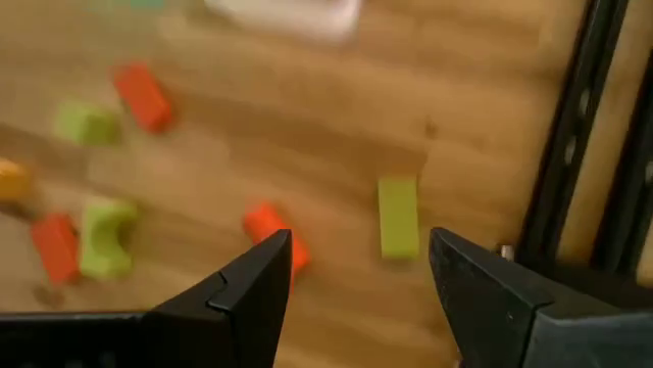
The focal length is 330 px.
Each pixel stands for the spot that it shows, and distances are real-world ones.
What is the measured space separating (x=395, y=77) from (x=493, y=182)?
11.8 centimetres

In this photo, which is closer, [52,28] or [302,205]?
[302,205]

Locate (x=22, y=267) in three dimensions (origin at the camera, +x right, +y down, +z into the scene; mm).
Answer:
(-309, 81, 325)

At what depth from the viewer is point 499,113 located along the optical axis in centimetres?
26.7

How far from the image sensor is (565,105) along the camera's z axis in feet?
0.814

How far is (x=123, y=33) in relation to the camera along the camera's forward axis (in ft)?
1.022

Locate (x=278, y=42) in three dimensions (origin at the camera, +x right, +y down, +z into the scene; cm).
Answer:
(-4.9, -12.7, 29.2)

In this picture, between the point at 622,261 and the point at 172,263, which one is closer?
the point at 622,261

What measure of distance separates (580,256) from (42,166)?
49.1cm

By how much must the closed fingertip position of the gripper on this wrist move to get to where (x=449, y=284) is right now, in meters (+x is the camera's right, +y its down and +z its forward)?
(0.021, 0.009, -0.018)

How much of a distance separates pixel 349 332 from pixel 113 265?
21.6cm

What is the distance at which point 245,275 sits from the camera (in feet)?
0.237

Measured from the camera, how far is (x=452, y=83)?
0.272 metres

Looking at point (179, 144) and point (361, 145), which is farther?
point (179, 144)

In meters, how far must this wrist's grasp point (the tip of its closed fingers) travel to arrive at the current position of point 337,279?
0.186

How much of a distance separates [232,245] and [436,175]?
188 mm

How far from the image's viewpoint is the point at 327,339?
11.25 inches

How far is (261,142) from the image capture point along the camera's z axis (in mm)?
294

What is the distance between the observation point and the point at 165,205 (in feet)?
1.004

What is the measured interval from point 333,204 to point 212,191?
0.111 metres

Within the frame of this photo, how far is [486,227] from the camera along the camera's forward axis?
0.881 ft

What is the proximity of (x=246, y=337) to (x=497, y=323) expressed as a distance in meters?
0.052

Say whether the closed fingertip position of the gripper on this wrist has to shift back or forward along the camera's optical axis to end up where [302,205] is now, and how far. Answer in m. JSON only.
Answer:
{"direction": "forward", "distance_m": 0.180}

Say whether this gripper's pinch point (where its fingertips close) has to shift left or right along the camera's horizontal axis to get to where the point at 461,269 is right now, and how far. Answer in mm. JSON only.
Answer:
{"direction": "right", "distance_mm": 22}

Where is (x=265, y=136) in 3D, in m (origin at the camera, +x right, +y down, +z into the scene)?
(-0.060, -0.044, 0.293)
